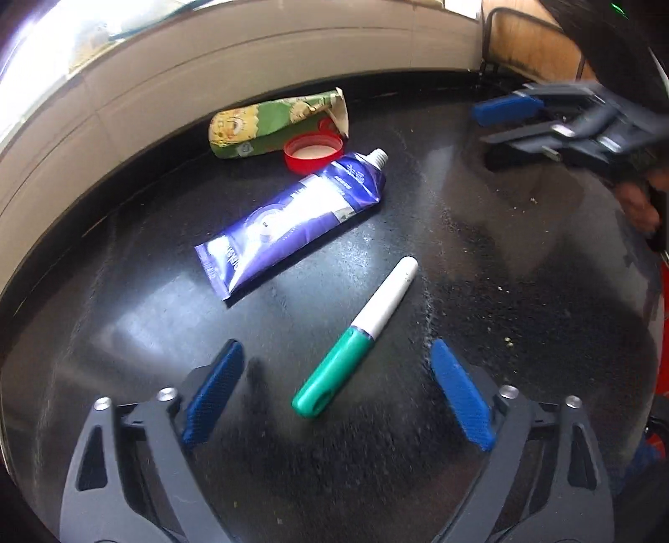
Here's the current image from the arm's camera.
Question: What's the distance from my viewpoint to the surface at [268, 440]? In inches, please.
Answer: 3.9 inches

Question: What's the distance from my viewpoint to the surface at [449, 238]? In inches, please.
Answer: 6.3 inches

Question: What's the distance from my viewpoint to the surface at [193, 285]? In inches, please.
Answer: 5.8 inches

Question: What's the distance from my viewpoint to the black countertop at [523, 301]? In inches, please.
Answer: 5.1 inches

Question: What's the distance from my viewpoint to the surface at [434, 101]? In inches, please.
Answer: 12.3 inches

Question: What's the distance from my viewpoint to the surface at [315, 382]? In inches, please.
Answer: 4.0 inches

